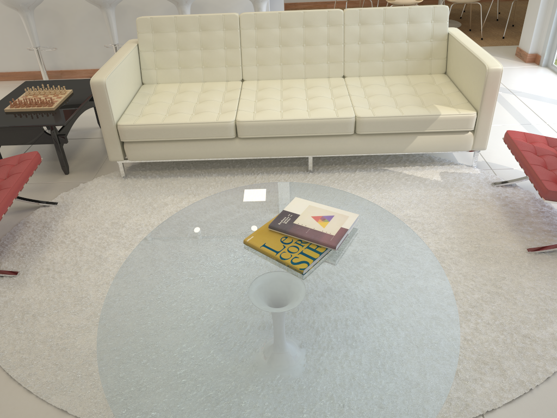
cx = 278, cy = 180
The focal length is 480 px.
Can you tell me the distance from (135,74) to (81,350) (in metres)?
2.15

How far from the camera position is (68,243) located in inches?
110

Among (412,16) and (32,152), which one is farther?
(412,16)

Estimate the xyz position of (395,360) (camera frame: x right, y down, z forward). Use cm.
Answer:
(38, 58, 156)

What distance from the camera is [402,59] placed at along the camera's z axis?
3.68 m

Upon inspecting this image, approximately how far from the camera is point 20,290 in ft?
8.12

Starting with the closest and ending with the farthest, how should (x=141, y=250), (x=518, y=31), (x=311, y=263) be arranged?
(x=311, y=263) < (x=141, y=250) < (x=518, y=31)

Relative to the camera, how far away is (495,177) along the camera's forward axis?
10.6 feet

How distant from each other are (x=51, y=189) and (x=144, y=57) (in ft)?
3.94

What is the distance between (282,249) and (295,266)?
12 centimetres

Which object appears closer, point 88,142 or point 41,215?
point 41,215

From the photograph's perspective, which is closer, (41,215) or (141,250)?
(141,250)

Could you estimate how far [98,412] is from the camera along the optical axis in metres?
1.87

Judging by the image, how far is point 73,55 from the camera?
17.1 ft

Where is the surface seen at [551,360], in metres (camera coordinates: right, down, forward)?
(1.13, 0.74, 1.99)

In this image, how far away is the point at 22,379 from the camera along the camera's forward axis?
6.58 ft

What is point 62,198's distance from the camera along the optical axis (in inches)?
126

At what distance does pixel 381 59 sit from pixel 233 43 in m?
1.14

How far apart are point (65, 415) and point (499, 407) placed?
1.67 meters

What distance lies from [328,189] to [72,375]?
142 cm

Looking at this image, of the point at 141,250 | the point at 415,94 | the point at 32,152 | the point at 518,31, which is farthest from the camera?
the point at 518,31

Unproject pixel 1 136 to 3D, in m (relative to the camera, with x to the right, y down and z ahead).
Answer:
(-1.92, -0.30, 3.34)

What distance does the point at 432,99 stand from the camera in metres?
3.30
